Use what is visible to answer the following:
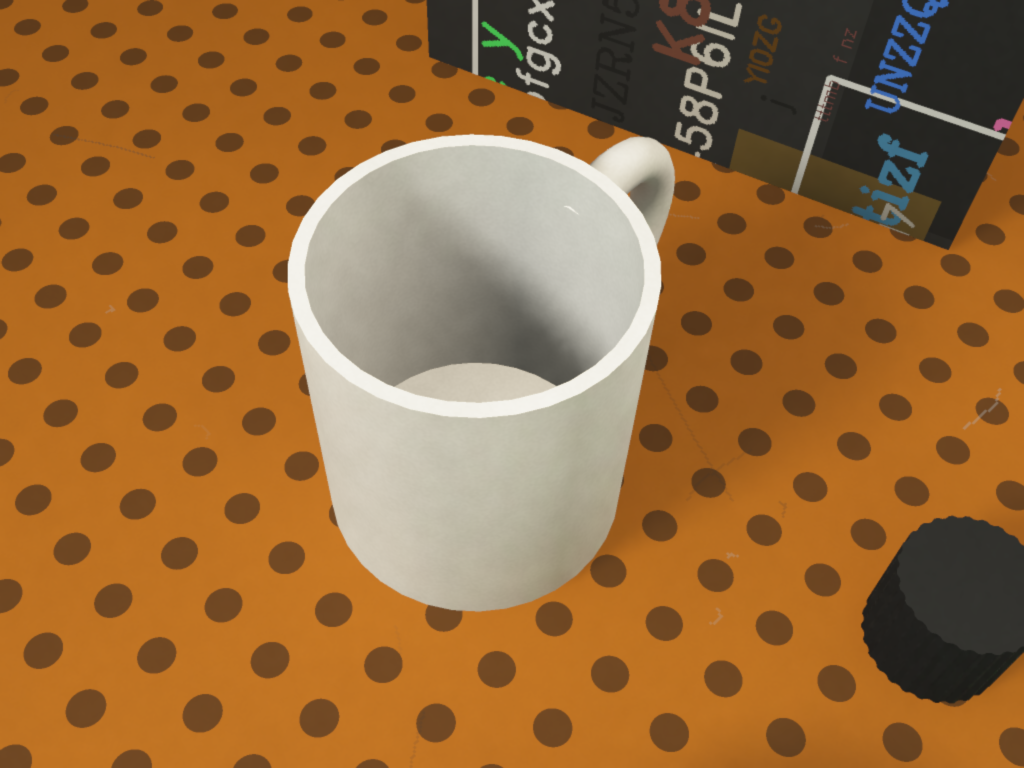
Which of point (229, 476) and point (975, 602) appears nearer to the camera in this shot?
point (975, 602)

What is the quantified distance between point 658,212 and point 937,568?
0.10 m

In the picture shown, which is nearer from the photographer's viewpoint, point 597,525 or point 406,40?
point 597,525

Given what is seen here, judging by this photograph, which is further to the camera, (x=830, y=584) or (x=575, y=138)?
(x=575, y=138)

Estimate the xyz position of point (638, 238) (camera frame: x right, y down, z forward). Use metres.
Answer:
(0.024, -0.027, 0.215)

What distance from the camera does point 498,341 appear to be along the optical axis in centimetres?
28.0

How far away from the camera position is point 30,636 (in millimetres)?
247

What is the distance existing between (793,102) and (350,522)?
0.16m

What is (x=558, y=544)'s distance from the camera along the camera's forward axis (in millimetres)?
238

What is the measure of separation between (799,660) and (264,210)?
7.28 inches

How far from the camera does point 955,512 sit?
0.888 ft

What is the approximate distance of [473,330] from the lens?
0.28 meters

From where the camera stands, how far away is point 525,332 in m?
0.27

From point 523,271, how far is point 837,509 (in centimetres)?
9.3

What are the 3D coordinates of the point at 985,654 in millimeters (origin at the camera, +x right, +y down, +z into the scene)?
(92, 52, 223)

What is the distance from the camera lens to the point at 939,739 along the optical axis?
239 mm

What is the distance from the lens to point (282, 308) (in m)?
0.30
